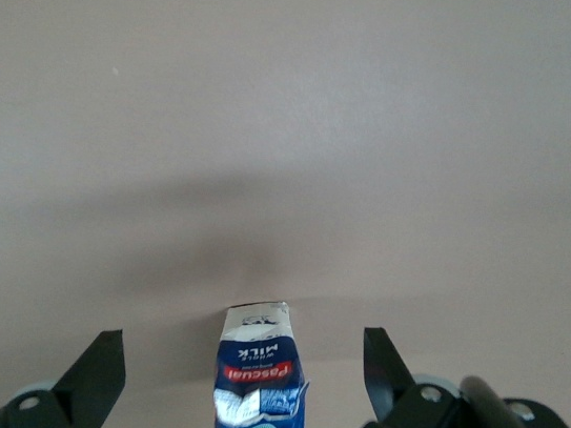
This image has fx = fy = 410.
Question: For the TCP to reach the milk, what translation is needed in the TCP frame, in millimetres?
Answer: Should be 3 millimetres right, 108 millimetres down and 154 millimetres forward.

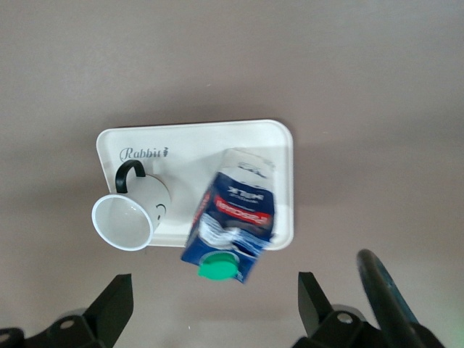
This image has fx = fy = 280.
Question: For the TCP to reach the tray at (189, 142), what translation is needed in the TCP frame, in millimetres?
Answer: Should be 53 millimetres left, 78 millimetres up and 273 millimetres forward.

